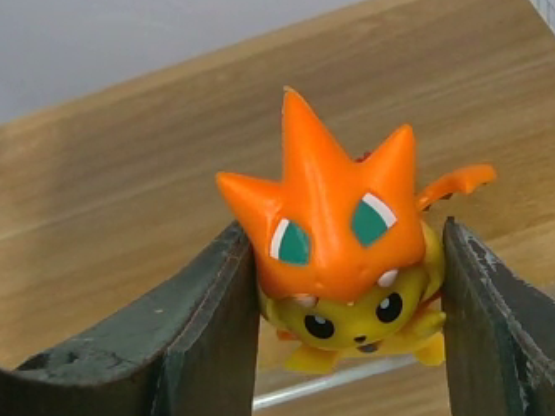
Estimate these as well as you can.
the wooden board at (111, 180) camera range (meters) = 0.295
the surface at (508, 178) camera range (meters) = 0.217
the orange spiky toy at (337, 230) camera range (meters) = 0.119
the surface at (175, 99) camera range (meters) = 0.321
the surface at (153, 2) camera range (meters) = 0.528
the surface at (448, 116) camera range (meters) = 0.247
